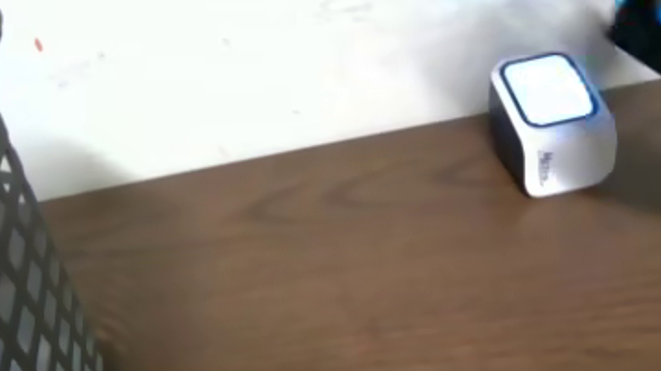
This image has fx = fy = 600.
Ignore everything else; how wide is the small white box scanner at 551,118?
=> Around 10.8 cm across.
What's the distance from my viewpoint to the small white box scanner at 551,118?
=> Roughly 53.5 cm.
